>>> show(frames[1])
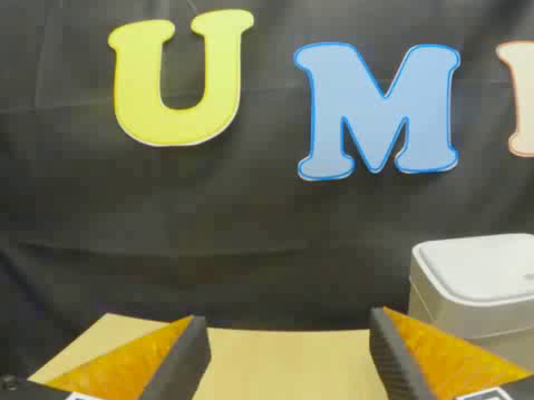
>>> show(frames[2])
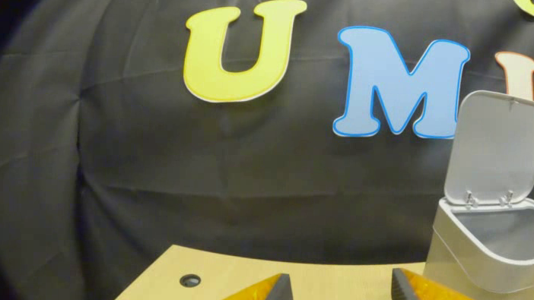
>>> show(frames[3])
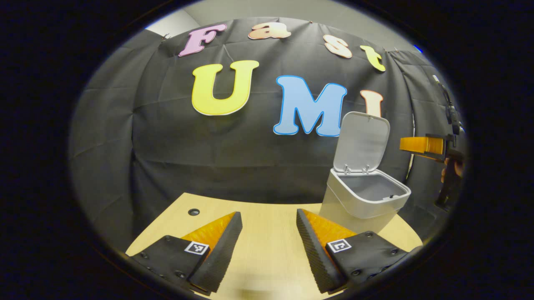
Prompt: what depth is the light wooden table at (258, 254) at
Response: 311mm

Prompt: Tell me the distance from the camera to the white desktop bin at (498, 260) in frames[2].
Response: 133mm

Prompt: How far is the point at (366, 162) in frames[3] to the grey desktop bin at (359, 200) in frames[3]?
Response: 242mm

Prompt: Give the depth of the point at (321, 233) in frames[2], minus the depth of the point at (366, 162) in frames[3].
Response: 256mm

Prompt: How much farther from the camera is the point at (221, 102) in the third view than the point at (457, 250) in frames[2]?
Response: 364mm

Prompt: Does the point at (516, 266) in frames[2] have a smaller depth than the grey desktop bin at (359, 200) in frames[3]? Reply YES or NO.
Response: YES

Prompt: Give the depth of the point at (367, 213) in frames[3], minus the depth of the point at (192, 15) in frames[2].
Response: -455mm

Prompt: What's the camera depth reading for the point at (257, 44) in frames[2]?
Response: 618mm

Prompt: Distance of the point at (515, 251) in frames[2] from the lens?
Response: 244mm

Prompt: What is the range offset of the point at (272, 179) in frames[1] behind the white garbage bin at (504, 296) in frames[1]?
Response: 473mm

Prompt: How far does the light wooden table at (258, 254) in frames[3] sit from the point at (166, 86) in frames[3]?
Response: 1024mm

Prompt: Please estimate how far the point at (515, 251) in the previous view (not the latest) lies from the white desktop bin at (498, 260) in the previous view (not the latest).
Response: 292mm

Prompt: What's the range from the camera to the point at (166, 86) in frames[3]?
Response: 529mm

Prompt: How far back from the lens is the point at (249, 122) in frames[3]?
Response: 611mm

